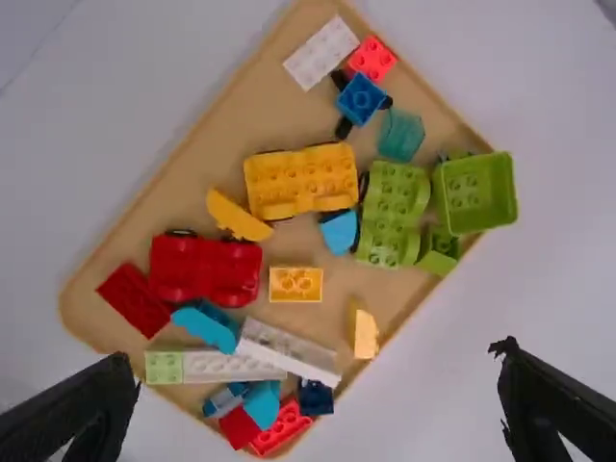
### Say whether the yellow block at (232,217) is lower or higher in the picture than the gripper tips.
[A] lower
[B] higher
B

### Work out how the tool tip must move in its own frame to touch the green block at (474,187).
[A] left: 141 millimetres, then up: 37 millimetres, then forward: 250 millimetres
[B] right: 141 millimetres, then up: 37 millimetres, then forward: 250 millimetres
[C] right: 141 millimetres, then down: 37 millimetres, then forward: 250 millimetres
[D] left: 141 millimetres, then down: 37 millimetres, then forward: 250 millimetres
C

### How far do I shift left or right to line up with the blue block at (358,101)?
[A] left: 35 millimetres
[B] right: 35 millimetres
B

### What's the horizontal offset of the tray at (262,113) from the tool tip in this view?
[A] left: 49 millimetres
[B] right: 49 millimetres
A

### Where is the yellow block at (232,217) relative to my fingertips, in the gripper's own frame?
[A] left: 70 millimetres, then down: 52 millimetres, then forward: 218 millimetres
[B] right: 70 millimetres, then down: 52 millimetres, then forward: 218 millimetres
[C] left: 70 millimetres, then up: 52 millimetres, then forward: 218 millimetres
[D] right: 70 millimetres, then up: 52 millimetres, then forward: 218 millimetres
A

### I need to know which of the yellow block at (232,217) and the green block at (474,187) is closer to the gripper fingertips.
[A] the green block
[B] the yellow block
B

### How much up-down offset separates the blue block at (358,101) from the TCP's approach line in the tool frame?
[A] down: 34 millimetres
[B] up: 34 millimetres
B

